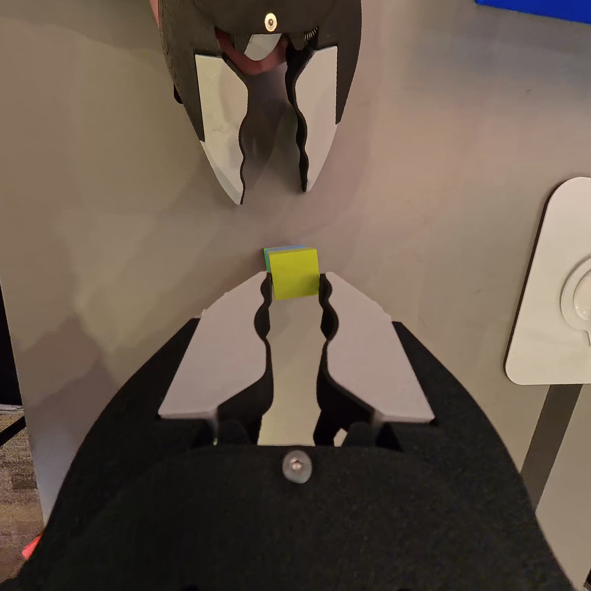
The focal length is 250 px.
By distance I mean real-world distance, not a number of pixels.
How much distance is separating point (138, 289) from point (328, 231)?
0.18 metres

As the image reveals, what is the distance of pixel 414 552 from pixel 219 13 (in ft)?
0.62

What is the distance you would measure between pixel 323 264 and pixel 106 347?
21.9cm

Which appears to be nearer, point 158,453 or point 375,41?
point 158,453

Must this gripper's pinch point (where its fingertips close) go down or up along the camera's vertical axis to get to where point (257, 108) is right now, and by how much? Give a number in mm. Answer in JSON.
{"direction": "up", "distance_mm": 144}

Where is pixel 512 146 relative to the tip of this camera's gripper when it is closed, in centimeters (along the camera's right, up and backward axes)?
(20.5, 13.1, -9.1)

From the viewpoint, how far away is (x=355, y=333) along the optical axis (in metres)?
0.09

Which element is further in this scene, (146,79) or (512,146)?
(512,146)

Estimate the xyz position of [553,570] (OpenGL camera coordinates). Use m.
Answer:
(0.043, -0.045, -0.041)

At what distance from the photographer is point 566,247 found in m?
0.26

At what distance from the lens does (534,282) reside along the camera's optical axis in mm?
265

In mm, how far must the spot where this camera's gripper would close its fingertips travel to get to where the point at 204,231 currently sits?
122

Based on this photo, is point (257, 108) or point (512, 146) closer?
point (257, 108)

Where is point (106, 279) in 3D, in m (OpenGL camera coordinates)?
(-0.167, 0.014, -0.219)

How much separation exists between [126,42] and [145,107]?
0.04m

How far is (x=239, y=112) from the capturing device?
14.7cm

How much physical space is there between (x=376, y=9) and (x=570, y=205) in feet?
0.85

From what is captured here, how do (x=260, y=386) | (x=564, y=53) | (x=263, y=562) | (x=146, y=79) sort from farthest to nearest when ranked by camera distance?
(x=564, y=53)
(x=146, y=79)
(x=260, y=386)
(x=263, y=562)

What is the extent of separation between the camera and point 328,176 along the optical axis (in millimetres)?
222

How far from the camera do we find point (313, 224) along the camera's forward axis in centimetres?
23.0

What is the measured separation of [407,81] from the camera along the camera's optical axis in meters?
0.21

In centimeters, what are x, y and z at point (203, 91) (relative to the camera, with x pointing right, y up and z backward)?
(-5.0, 11.1, -13.4)

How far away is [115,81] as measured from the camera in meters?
0.19

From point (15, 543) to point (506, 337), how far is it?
1967 millimetres

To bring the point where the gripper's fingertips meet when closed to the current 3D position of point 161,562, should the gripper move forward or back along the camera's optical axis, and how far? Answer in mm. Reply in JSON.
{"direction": "back", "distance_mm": 105}

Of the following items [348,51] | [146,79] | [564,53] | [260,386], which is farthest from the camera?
[564,53]

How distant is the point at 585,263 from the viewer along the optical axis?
0.857 ft
